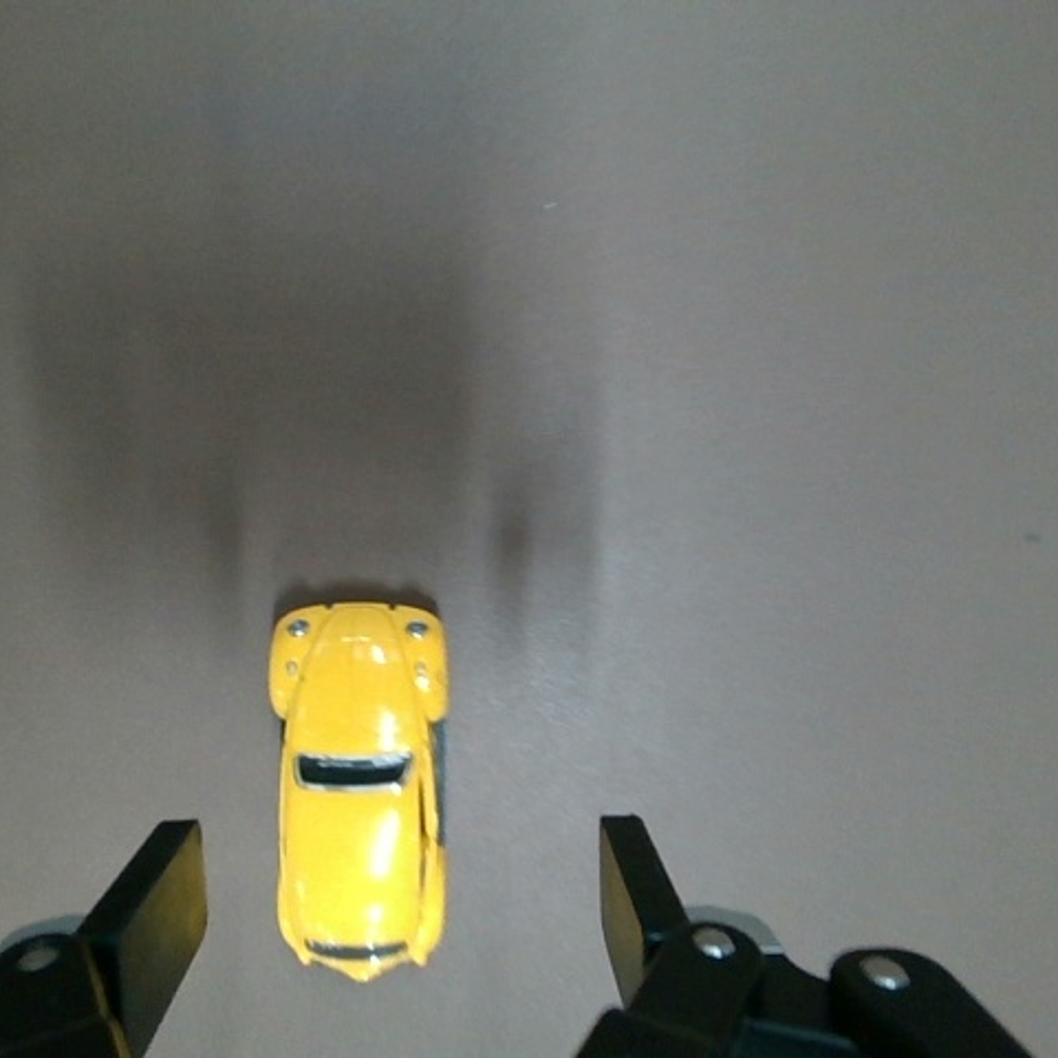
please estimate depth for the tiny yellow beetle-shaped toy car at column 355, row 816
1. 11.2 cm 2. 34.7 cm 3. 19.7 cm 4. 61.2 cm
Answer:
3.
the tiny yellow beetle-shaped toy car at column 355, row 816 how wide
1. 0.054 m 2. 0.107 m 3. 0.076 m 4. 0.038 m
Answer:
4.
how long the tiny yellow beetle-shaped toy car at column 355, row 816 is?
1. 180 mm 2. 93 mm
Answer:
2.
